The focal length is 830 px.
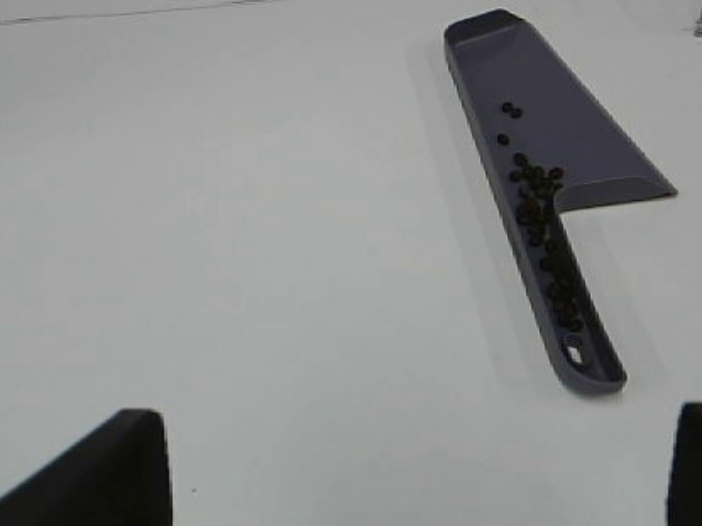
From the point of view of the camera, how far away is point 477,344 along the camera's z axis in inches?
12.46

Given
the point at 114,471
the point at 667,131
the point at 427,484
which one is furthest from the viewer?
the point at 667,131

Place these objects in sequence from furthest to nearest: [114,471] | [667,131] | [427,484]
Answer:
[667,131], [427,484], [114,471]

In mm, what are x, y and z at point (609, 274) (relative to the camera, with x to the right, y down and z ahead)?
(105, 5, 333)

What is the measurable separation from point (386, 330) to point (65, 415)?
118 millimetres

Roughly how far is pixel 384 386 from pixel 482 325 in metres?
0.047

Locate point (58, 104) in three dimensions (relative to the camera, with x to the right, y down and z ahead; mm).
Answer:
(-142, -78, 420)

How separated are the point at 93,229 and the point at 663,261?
0.239m

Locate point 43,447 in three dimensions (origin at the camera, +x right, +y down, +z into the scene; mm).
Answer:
(-104, 63, 298)

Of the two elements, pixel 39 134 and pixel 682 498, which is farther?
pixel 39 134

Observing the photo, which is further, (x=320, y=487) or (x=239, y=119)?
(x=239, y=119)

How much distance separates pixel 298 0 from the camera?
1.549ft

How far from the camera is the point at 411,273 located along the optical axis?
34.1 cm

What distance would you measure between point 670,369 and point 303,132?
20.0 centimetres

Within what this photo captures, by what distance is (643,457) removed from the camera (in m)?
0.282

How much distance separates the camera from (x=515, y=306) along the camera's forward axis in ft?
1.074

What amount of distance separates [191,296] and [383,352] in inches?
3.19

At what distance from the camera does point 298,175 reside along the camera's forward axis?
15.04 inches

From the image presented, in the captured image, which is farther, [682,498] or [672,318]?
[672,318]

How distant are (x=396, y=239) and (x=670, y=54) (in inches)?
7.59

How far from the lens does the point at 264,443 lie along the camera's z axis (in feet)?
0.966

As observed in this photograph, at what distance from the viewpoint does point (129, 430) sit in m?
0.110

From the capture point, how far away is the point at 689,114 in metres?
0.396
